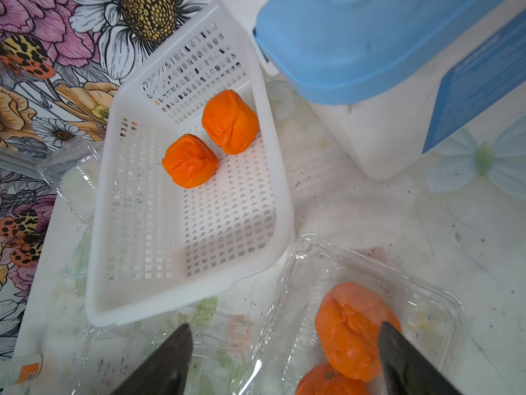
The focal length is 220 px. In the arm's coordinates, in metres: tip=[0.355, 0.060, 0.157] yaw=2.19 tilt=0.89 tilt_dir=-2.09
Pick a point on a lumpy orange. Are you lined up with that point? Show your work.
Lumpy orange: pixel (353, 311)
Where the gripper would land if lowered straight down: (337, 311)
Error right in the image ≈ 0.011 m
Error up in the image ≈ 0.000 m
Image right, in the arm's axes = (cos(yaw), sin(yaw)) = (cos(2.19), sin(2.19)) = (-0.580, 0.814)
Image up, in the arm's axes = (-sin(yaw), cos(yaw)) = (-0.814, -0.580)
Move = error right × image right + error up × image up = 0.011 × (-0.580, 0.814) + 0.000 × (-0.814, -0.580) = (-0.006, 0.009) m
Target = tip + move = (0.355, 0.060) + (-0.006, 0.009) = (0.349, 0.069) m
Distance to move = √((-0.006)² + 0.009²) = 0.011 m
Lined up (within 0.02 m)? 0.011 < 0.02, so yes
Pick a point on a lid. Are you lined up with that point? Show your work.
Lid: pixel (345, 48)
Where the gripper would land if lowered straight down: (337, 311)
Error right in the image ≈ 0.040 m
Error up in the image ≈ 0.096 m
Image right, in the arm's axes = (cos(yaw), sin(yaw)) = (cos(2.19), sin(2.19)) = (-0.580, 0.814)
Image up, in the arm's axes = (-sin(yaw), cos(yaw)) = (-0.814, -0.580)
Move = error right × image right + error up × image up = 0.040 × (-0.580, 0.814) + 0.096 × (-0.814, -0.580) = (-0.101, -0.023) m
Target = tip + move = (0.355, 0.060) + (-0.101, -0.023) = (0.254, 0.037) m
Distance to move = √((-0.101)² + (-0.023)²) = 0.104 m
Lined up (within 0.02 m)? 0.104 ≥ 0.02, so no
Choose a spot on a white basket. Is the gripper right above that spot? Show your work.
White basket: pixel (178, 242)
Where the gripper would land if lowered straight down: (337, 311)
Error right in the image ≈ -0.257 m
Error up in the image ≈ 0.075 m
Image right, in the arm's axes = (cos(yaw), sin(yaw)) = (cos(2.19), sin(2.19)) = (-0.580, 0.814)
Image up, in the arm's axes = (-sin(yaw), cos(yaw)) = (-0.814, -0.580)
Move = error right × image right + error up × image up = -0.257 × (-0.580, 0.814) + 0.075 × (-0.814, -0.580) = (0.088, -0.253) m
Target = tip + move = (0.355, 0.060) + (0.088, -0.253) = (0.443, -0.193) m
Distance to move = √(0.088² + (-0.253)²) = 0.268 m
Lined up (within 0.02 m)? 0.268 ≥ 0.02, so no
